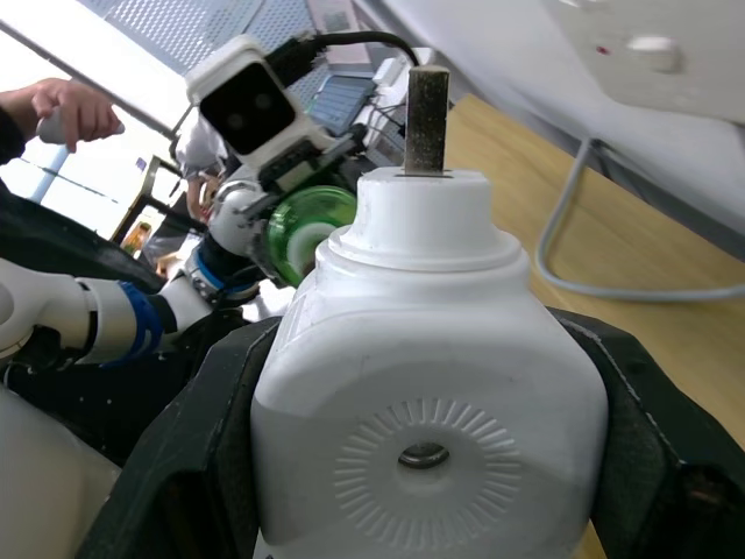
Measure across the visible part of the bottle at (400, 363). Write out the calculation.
Real size ≈ 4.9 cm
Edge pixels: (265, 363), (591, 363)
Size in the image = 591 − 265 = 326 px
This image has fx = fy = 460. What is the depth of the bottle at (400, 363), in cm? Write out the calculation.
Distance from the camera = focal length × real size ÷ size in the image = 460 × 4.9 ÷ 326 = 6.9 cm
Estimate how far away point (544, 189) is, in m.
0.45
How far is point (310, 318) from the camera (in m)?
0.07
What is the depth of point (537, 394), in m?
0.07
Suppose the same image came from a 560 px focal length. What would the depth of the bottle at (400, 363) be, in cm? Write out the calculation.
Distance from the camera = focal length × real size ÷ size in the image = 560 × 4.9 ÷ 326 = 8.4 cm
